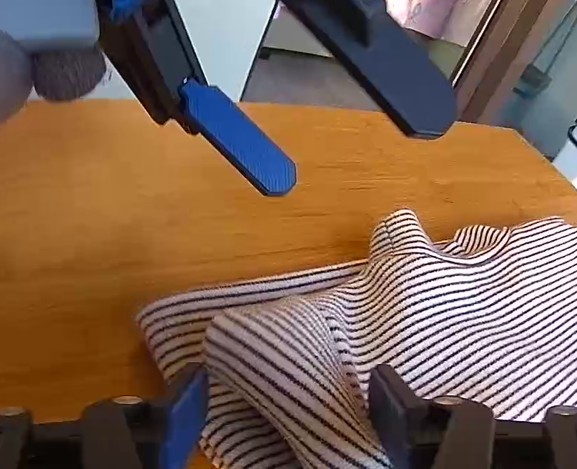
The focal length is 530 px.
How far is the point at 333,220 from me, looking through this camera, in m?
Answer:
0.295
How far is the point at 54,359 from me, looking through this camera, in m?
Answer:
0.173
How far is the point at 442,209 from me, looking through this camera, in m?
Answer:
0.355
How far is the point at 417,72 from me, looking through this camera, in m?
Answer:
0.123
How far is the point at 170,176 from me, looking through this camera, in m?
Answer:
0.272
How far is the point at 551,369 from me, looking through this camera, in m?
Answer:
0.206
